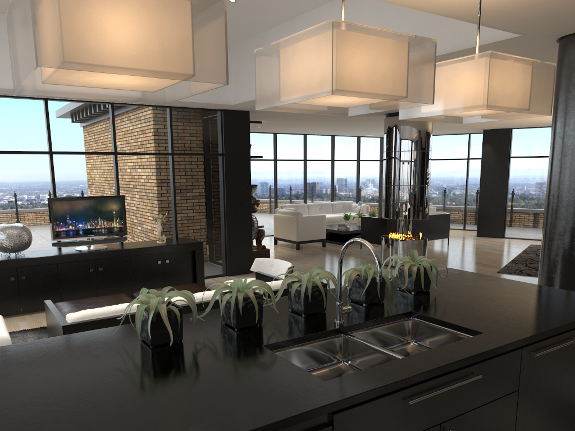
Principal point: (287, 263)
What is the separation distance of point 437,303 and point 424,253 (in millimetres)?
6440

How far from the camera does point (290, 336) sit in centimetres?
215

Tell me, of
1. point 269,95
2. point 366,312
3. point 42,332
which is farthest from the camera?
point 42,332

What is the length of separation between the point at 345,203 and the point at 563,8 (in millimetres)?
11408

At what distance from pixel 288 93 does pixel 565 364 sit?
5.85ft

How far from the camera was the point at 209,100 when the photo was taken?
7192 millimetres

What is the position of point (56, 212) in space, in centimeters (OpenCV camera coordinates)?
(-300, -65, 644)

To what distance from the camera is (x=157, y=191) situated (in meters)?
7.63

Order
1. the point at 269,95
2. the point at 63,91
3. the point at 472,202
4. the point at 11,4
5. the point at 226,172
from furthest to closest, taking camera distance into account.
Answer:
the point at 472,202
the point at 226,172
the point at 269,95
the point at 63,91
the point at 11,4

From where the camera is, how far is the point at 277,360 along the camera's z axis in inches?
74.0

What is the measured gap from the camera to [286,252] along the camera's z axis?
10849 mm

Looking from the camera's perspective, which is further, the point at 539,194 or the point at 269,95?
the point at 539,194

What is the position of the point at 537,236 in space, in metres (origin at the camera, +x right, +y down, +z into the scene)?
(6.21, -0.66, 12.31)

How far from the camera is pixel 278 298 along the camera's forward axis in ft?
8.03

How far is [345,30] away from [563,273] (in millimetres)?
3002

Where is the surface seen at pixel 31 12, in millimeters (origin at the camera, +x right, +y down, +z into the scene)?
(-636, -621, 1229)

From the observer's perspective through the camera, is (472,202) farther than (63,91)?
Yes

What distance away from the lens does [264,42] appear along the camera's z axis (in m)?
6.50

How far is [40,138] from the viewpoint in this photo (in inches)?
261

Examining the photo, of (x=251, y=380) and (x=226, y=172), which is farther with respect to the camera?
(x=226, y=172)

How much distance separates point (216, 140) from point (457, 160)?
8723 mm

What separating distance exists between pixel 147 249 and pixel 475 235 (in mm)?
9402

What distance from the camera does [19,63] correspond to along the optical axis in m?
1.50
